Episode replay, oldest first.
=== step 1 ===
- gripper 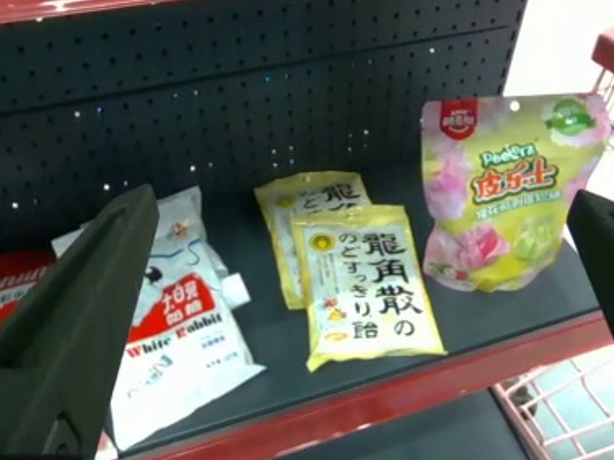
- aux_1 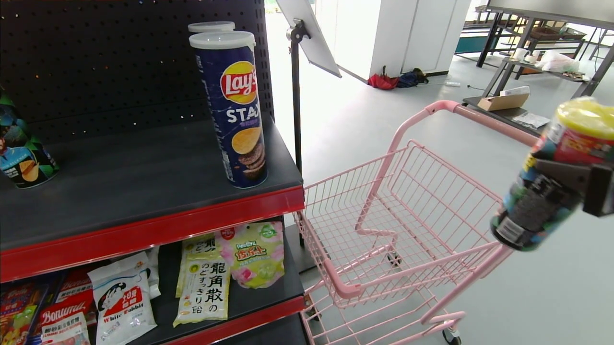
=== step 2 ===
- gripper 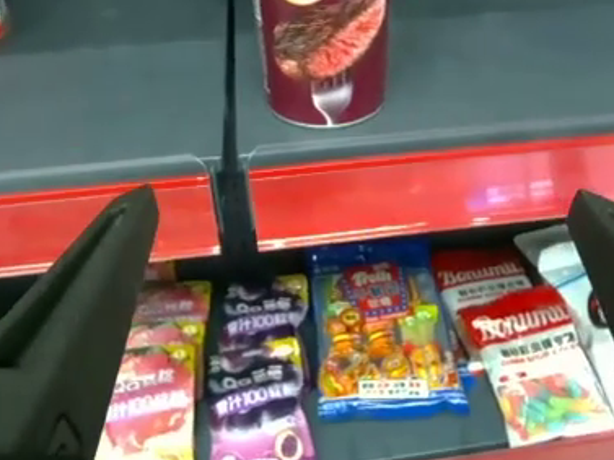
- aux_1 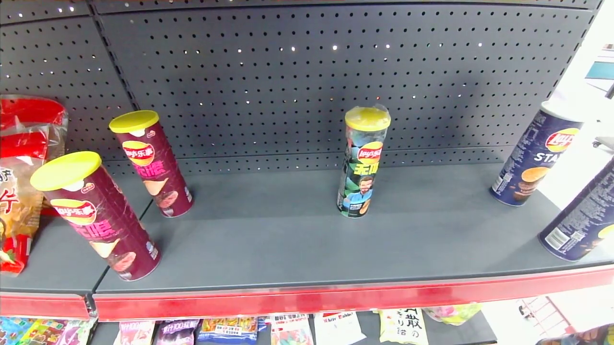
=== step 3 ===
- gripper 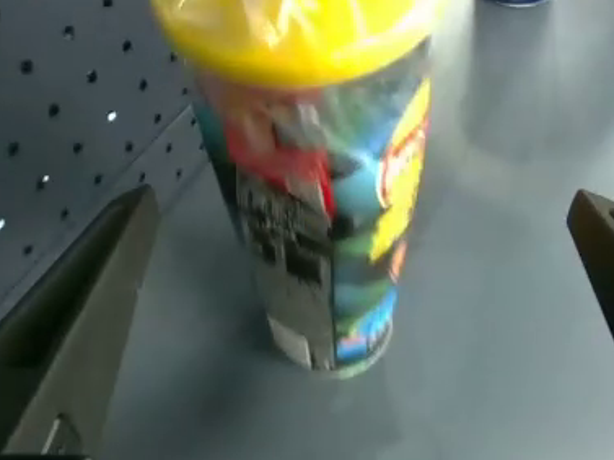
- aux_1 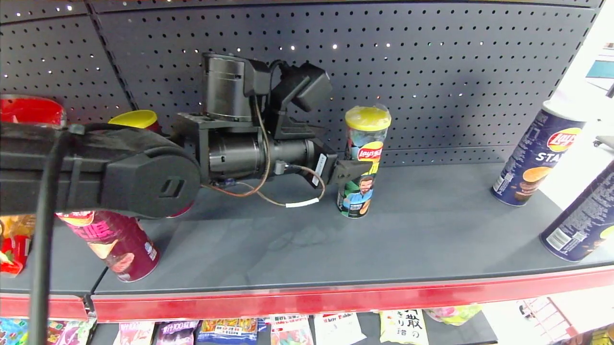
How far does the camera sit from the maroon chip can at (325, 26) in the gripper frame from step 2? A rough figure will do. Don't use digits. twenty-three centimetres
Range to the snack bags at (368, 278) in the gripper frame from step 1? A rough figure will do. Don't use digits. fifty-four centimetres
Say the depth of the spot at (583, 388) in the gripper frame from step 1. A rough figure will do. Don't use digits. ninety-six centimetres
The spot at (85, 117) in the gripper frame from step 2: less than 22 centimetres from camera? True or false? false
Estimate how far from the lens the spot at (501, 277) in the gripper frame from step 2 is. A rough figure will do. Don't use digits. sixty-six centimetres
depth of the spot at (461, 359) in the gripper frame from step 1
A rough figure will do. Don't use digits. fifty-one centimetres
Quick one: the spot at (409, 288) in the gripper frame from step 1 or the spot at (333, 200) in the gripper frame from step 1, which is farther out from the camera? the spot at (333, 200) in the gripper frame from step 1
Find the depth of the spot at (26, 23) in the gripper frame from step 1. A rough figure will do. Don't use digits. forty-seven centimetres
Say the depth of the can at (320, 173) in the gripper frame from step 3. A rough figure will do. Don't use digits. fourteen centimetres
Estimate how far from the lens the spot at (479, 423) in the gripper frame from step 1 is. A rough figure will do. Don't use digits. eighty-three centimetres
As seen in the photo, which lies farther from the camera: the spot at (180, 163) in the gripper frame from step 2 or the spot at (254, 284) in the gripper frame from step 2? the spot at (254, 284) in the gripper frame from step 2
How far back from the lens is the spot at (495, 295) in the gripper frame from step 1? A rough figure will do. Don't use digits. fifty-five centimetres
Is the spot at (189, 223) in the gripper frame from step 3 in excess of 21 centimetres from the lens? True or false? true
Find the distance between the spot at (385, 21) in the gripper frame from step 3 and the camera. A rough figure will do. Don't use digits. eleven centimetres
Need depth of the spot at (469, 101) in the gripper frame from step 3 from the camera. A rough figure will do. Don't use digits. thirty-eight centimetres
